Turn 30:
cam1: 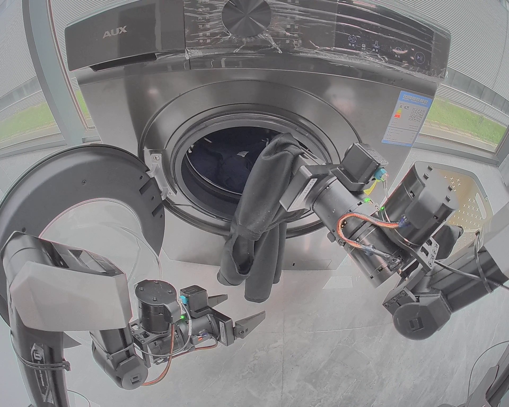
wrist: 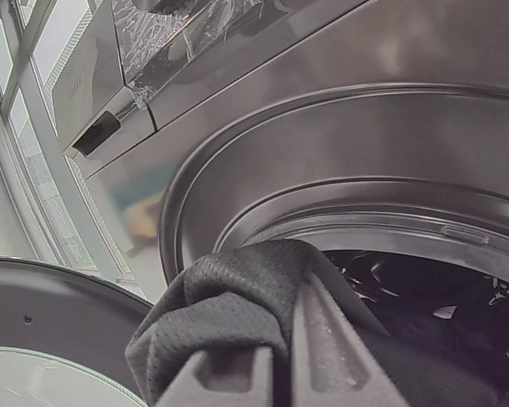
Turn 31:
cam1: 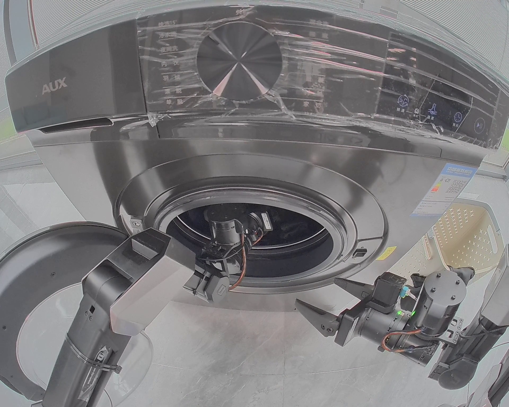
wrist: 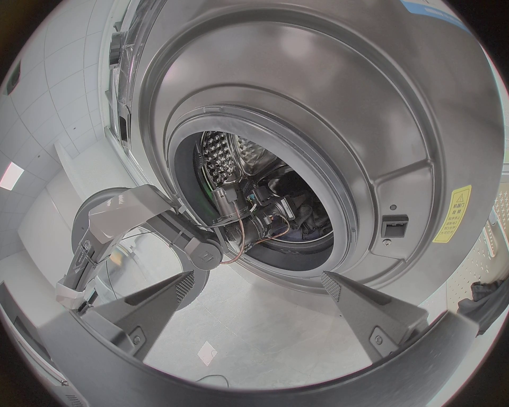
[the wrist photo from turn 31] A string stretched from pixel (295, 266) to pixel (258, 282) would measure 12.5 inches.
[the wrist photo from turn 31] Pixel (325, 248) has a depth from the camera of 9.2 inches.
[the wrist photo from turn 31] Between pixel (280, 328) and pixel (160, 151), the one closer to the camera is pixel (160, 151).
